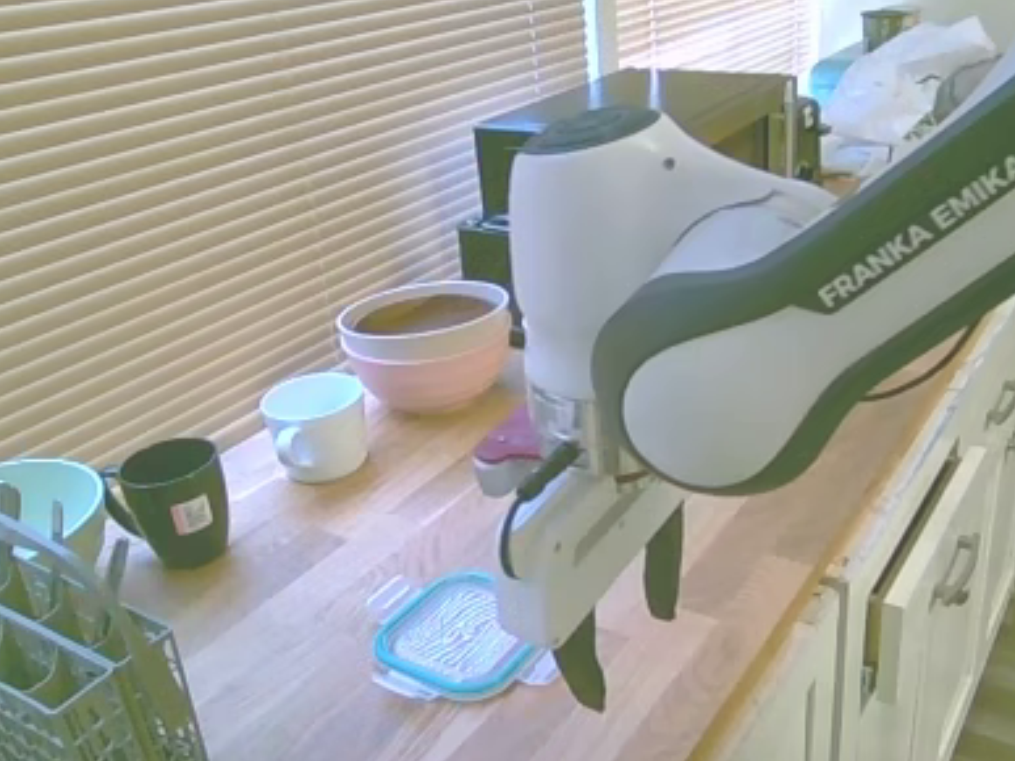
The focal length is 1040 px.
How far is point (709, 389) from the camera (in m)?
0.396
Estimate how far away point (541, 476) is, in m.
0.525
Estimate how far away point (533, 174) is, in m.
0.488
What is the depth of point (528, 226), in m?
0.498
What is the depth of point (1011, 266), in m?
0.357
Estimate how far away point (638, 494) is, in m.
0.592
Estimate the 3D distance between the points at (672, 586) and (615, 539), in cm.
12.3
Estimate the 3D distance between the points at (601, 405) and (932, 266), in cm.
20.6
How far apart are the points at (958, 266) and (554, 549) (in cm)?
25.0
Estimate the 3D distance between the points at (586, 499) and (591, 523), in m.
0.021
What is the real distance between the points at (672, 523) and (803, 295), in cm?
30.6
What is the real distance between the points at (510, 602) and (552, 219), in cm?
20.1
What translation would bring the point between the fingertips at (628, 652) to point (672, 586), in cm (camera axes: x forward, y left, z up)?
1.1, -3.0, 4.0
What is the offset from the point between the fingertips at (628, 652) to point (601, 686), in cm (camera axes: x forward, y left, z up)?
-5.0, 1.7, -0.8
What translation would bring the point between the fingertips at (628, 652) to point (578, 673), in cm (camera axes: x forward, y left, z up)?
-4.9, 3.1, 0.0
